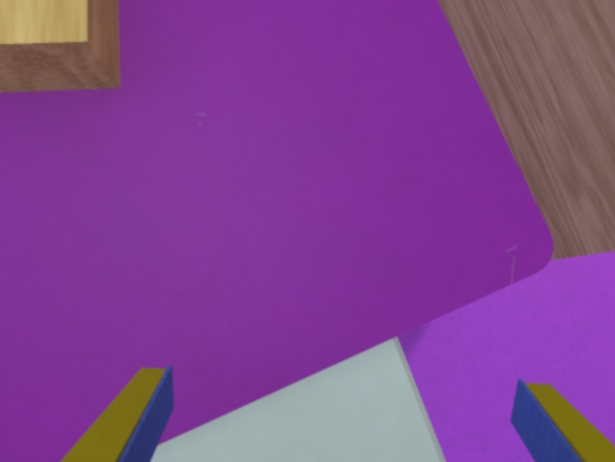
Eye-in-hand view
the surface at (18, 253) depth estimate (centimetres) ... 13.5
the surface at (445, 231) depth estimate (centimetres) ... 14.5
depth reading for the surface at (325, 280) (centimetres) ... 14.0
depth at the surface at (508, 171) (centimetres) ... 15.0
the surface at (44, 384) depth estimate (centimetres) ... 13.0
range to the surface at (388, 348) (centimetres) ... 14.1
